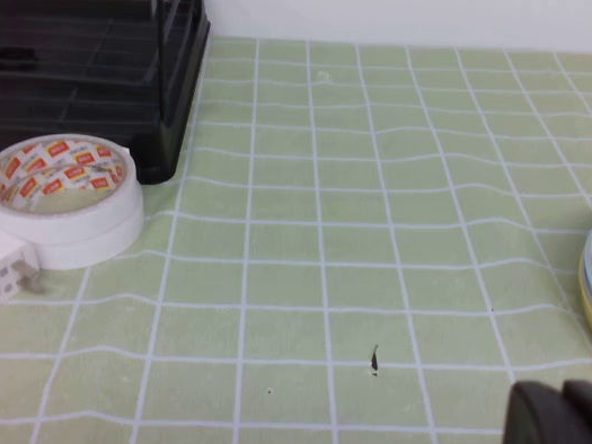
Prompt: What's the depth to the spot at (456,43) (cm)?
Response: It's roughly 69.0 cm from the lens.

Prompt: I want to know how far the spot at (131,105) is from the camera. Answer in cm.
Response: Estimated at 48.7 cm.

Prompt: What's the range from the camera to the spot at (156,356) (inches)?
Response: I'd say 13.9 in.

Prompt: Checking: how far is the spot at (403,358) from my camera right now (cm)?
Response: 36.5 cm or so.

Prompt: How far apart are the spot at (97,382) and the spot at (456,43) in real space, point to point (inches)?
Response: The distance is about 19.9 in.

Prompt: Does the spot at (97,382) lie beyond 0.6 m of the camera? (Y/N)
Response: N

